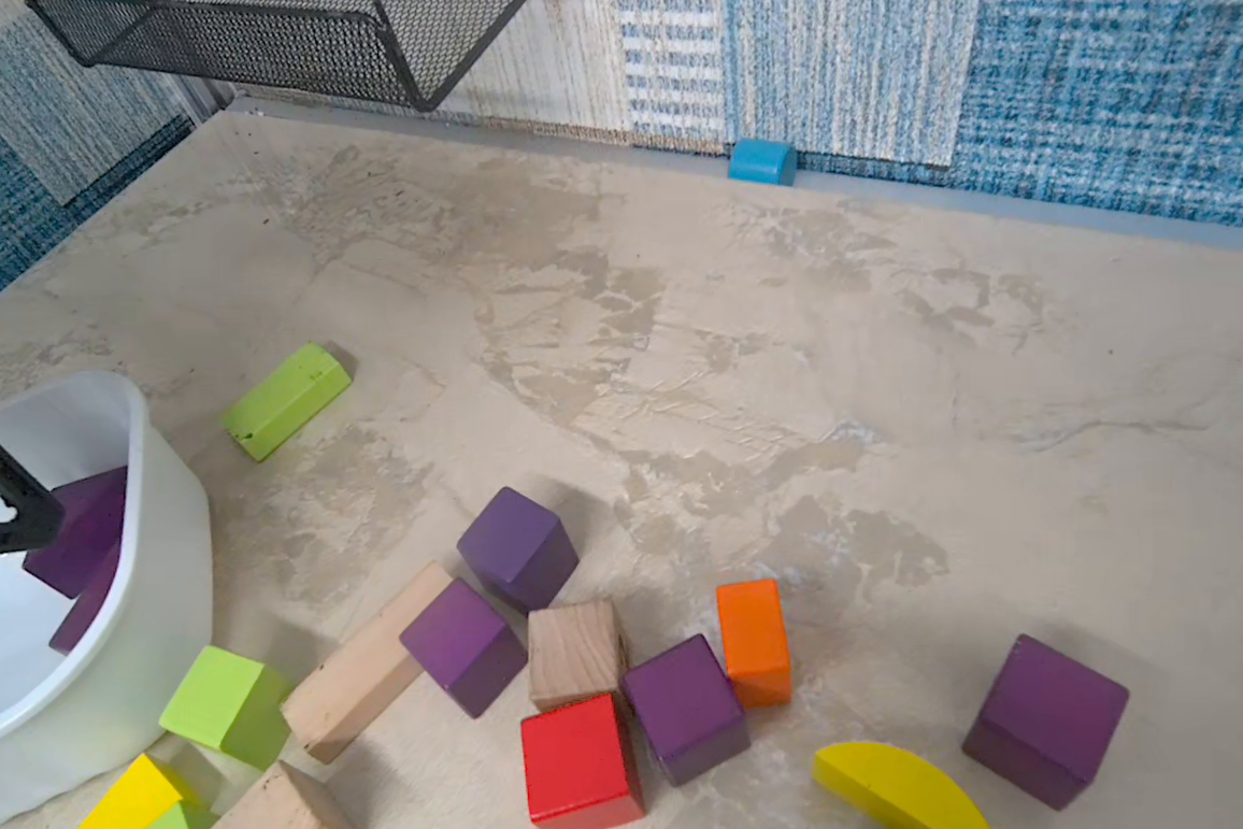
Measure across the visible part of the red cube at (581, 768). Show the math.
True span ≈ 3.3 cm
Edges: (527, 784), (632, 754)
Span in the image = sqrt((632 - 527)^2 + (784 - 754)^2) = 109 px
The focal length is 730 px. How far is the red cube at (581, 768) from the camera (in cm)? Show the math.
Distance from the camera = focal length * true span / span in the image = 730 * 3.3 / 109 = 22.1 cm
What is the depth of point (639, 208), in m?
0.415
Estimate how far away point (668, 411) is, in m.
0.327
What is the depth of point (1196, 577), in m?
0.240
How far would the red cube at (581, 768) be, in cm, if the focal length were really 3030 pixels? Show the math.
Distance from the camera = focal length * true span / span in the image = 3030 * 3.3 / 109 = 91.7 cm
